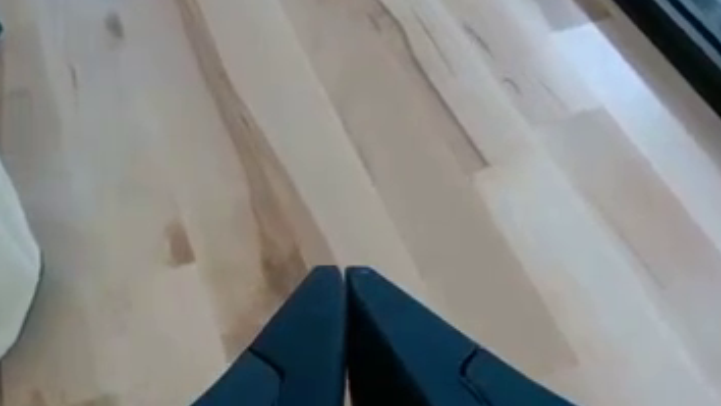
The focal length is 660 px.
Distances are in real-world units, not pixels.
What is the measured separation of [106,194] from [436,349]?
249 millimetres

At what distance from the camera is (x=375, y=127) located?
32.7 centimetres

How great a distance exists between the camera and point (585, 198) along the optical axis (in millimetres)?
316

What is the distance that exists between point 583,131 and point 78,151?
0.807 ft

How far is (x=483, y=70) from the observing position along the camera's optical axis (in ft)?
1.164

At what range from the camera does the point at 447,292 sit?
0.283 m

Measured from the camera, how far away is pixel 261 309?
0.887 feet

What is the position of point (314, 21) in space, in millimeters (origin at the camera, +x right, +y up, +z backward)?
(-26, 100, -363)

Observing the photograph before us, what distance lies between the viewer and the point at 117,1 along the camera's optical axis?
357 millimetres

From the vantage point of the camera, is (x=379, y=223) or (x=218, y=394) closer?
(x=218, y=394)

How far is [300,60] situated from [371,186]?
86mm

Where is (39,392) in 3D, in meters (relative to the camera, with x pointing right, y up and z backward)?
(-0.122, -0.072, -0.242)

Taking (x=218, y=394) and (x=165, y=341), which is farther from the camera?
(x=165, y=341)

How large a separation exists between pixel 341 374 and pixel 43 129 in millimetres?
286

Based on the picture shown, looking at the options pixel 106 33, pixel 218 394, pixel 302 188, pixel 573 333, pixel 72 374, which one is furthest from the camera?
pixel 106 33

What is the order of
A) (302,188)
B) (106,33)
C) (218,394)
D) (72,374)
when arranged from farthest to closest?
(106,33) → (302,188) → (72,374) → (218,394)

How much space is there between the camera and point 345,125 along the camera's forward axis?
32.6 cm

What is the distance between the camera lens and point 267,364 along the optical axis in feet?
0.232

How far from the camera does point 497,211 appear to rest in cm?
30.8

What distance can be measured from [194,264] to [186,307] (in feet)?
0.065

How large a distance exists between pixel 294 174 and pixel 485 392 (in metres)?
0.247

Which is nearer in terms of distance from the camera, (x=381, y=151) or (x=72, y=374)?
(x=72, y=374)

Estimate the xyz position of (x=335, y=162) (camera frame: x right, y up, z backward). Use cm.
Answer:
(-1.3, 1.9, -31.4)
